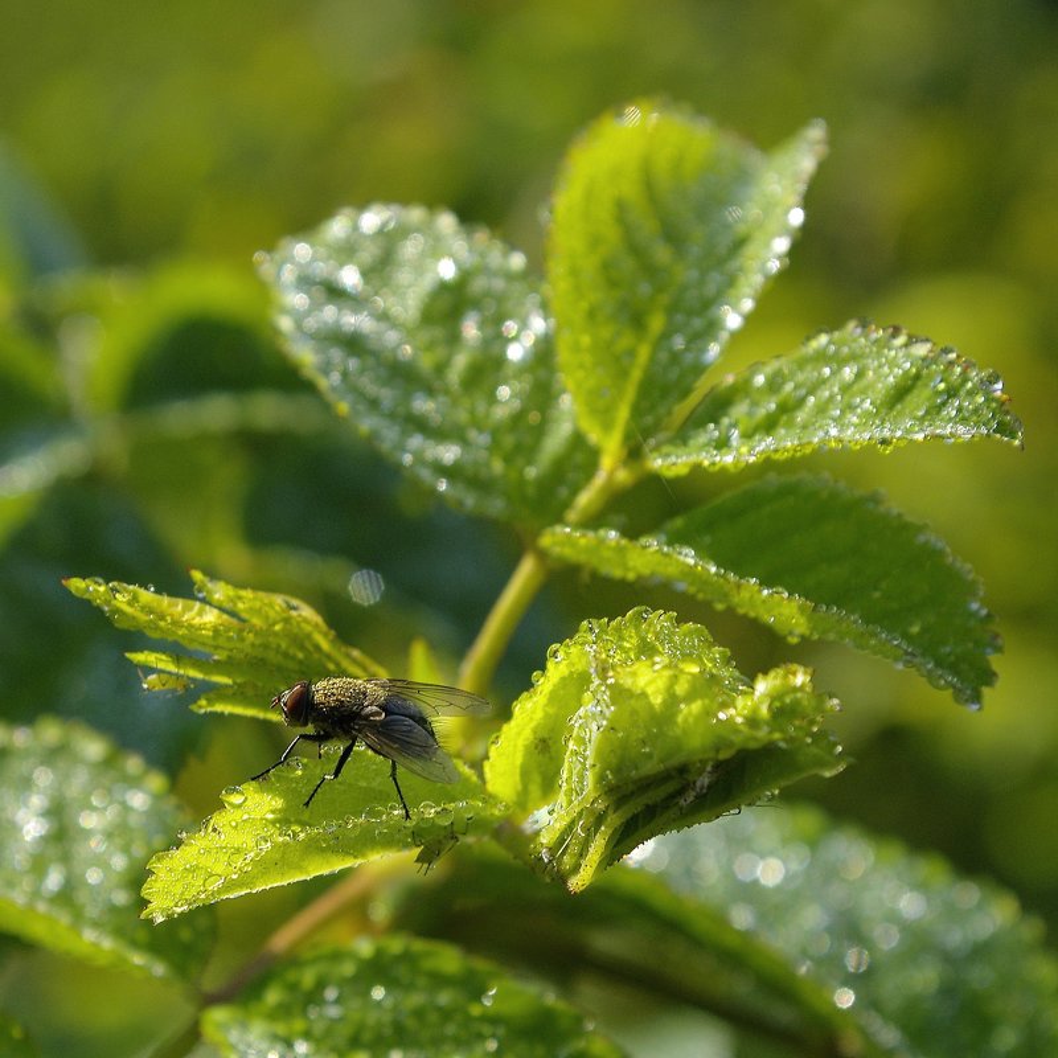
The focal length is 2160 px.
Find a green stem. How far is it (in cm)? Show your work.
Position in the image: (533, 581)
Edge pixels: (459, 684), (620, 464)
Size in the image = √((620 − 459)² + (684 − 464)²) = 273 px
Physical size ≈ 1.2 cm
Depth = focal length × physical size ÷ size in the image = 2160 × 1.2 ÷ 273 = 9.5 cm
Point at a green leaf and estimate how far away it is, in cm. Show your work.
Position in the image: (817, 575)
Edge pixels: (548, 532), (988, 619)
Size in the image = √((988 − 548)² + (619 − 532)²) = 449 px
Physical size ≈ 1.8 cm
Depth = focal length × physical size ÷ size in the image = 2160 × 1.8 ÷ 449 = 8.7 cm
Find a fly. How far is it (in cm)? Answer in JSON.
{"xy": [377, 724], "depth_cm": 8.7}
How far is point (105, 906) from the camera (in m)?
0.099
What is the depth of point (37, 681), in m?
0.122
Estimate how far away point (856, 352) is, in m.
0.089
